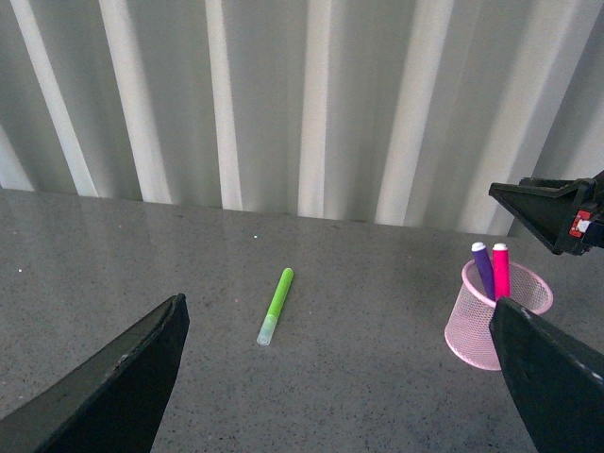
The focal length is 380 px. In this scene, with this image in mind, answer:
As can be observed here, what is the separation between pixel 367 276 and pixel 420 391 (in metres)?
0.197

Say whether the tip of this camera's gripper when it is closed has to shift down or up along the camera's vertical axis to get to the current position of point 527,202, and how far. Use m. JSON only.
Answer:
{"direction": "up", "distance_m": 0.046}

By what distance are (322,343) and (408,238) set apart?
0.296 meters

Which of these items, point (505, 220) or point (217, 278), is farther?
point (505, 220)

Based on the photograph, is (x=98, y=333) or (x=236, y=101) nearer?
(x=98, y=333)

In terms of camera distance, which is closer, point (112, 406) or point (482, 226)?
point (112, 406)

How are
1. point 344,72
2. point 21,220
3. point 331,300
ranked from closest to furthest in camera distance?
point 331,300 < point 344,72 < point 21,220

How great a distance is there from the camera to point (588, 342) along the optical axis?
461 mm

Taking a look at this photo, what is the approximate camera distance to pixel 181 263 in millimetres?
564

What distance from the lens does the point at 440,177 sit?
666mm

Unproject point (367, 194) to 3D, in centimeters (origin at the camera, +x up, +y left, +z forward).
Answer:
(6.9, -12.3, 70.5)

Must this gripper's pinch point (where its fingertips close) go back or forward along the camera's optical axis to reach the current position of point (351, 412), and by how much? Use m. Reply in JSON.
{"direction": "forward", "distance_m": 0.265}

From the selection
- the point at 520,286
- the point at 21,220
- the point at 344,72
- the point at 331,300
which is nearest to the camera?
the point at 520,286

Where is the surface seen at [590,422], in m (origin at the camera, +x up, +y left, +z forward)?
(-0.036, -0.054, 0.070)

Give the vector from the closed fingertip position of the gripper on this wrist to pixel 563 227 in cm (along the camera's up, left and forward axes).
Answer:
(2.5, -19.6, 19.1)

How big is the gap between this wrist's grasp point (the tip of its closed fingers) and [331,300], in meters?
0.414

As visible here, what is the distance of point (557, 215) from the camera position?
29.9 cm

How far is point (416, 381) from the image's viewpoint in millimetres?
401

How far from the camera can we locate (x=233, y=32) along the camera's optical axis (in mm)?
529

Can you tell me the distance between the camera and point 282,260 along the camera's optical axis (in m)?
0.582

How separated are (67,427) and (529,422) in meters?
0.094

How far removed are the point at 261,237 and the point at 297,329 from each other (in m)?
0.221

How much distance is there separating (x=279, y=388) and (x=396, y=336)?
0.518ft

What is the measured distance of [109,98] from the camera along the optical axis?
2.106ft

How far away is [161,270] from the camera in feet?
1.797

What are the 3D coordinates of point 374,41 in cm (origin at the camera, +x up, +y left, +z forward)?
(27.9, -10.6, 54.7)

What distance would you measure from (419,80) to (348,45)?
0.115 metres
